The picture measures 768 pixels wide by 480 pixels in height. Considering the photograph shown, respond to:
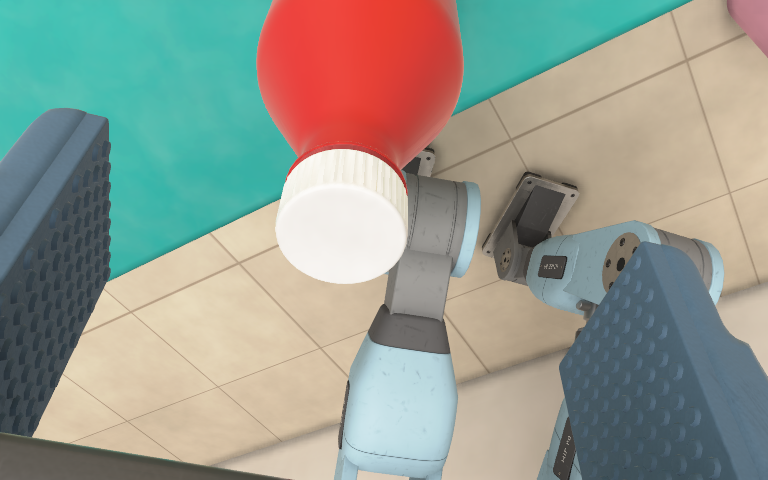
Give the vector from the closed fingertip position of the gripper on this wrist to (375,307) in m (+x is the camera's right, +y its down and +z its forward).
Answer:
(-0.017, 0.161, 1.542)

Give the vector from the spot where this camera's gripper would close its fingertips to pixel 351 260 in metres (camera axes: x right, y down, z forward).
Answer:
(-0.005, 0.002, 0.049)

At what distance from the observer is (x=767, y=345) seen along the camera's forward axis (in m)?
1.478

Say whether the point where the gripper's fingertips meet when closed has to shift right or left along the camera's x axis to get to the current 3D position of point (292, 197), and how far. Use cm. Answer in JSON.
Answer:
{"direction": "left", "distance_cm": 1.9}

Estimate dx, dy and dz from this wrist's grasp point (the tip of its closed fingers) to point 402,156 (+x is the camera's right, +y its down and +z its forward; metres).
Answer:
(0.009, -0.029, 0.076)

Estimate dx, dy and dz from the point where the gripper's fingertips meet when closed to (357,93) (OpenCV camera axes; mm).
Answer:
(-4, -46, 67)

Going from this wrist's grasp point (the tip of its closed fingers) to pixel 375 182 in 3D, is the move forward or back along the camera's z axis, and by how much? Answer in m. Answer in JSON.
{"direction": "forward", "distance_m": 0.038}

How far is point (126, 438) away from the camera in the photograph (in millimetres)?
2071

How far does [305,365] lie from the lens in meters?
1.824

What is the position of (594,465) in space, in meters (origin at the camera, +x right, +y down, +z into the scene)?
(0.038, 0.041, 0.125)

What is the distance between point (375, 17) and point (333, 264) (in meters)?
0.081

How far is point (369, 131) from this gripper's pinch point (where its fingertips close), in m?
0.069

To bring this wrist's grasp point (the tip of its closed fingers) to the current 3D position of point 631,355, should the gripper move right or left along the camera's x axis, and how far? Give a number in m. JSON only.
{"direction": "right", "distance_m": 0.047}

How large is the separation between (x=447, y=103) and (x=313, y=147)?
6.8cm

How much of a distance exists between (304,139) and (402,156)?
3.0 cm

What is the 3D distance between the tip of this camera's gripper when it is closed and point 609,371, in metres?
0.050

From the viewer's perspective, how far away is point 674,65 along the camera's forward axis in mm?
1243

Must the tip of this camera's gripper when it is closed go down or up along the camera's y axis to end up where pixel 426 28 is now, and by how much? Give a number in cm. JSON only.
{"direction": "up", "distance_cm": 7.1}

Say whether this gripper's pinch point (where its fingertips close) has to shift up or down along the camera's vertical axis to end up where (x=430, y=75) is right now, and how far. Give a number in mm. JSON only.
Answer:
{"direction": "up", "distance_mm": 55}

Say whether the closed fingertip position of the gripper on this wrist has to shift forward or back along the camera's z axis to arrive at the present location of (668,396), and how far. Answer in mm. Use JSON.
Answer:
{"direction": "back", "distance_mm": 23}
